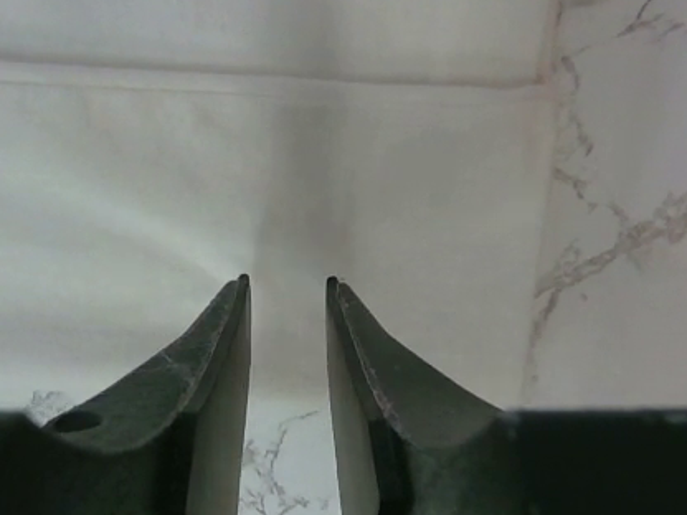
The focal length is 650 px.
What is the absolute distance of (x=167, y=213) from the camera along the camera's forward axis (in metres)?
0.162

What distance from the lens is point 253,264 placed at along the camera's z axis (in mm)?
170

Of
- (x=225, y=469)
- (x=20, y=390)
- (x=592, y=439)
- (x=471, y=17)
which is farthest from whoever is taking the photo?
(x=20, y=390)

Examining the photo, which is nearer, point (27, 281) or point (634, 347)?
point (27, 281)

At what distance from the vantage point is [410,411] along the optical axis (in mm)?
80

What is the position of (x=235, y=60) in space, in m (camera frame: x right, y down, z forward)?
(-0.026, -0.047, 0.150)

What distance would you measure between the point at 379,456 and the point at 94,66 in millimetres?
119

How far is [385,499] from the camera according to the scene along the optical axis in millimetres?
65

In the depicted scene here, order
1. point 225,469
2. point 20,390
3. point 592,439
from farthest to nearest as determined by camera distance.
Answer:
point 20,390 → point 225,469 → point 592,439

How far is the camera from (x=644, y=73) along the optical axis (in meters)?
0.163

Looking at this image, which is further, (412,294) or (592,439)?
(412,294)

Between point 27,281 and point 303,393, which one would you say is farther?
point 303,393

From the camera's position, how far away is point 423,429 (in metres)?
0.072

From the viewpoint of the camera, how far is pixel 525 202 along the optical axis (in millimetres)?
172

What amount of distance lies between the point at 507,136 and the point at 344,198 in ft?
0.145

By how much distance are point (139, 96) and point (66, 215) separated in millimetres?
36

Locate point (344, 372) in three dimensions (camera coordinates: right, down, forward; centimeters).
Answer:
(0.0, 1.9, 11.2)

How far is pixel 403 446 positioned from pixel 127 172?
119 millimetres

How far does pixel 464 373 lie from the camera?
0.619ft

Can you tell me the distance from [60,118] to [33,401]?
0.264ft

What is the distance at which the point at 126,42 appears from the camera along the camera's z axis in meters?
0.146

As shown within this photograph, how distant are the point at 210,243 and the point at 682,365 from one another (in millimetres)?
140

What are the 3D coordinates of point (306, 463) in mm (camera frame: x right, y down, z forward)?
(-11, 60, 195)
